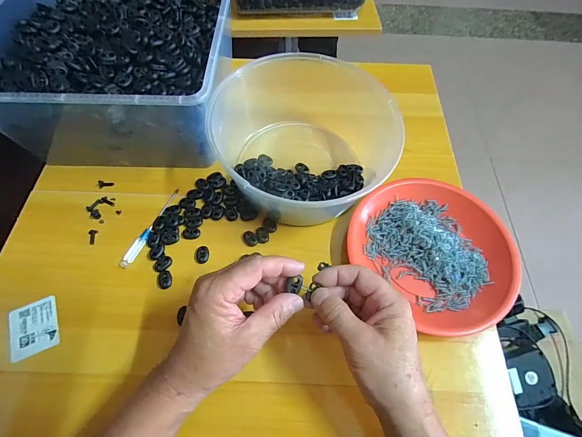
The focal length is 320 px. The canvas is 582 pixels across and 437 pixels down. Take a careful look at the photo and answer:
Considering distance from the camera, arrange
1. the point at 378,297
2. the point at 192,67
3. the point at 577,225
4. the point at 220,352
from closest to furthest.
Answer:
1. the point at 220,352
2. the point at 378,297
3. the point at 192,67
4. the point at 577,225

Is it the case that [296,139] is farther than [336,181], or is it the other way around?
[296,139]

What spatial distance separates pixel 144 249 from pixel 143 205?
0.230ft

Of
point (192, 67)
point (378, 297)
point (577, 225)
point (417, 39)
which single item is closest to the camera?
point (378, 297)

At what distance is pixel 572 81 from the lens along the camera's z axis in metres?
1.272

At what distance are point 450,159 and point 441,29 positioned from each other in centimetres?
138.2

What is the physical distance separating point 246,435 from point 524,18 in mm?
2059

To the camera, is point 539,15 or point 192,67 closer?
point 192,67

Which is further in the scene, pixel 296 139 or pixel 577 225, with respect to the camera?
pixel 577 225

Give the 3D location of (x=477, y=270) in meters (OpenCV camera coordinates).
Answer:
(0.221, 0.061, 0.379)

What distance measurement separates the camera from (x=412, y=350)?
0.254m

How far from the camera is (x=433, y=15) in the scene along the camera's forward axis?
5.229 ft

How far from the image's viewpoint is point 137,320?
1.181 ft

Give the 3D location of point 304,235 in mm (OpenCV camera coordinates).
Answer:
(17, 22, 421)

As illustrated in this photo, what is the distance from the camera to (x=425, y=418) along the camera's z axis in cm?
24.1

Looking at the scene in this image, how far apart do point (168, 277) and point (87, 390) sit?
0.438 feet

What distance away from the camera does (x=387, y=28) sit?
153.1cm

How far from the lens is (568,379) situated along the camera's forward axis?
0.595 metres

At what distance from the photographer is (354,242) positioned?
38.7cm

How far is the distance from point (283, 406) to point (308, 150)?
1.078ft

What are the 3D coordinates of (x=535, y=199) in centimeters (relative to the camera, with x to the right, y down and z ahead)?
(96.1, -7.3, 126.2)

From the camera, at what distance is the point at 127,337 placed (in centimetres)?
35.1

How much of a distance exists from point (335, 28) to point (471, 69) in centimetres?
106.1
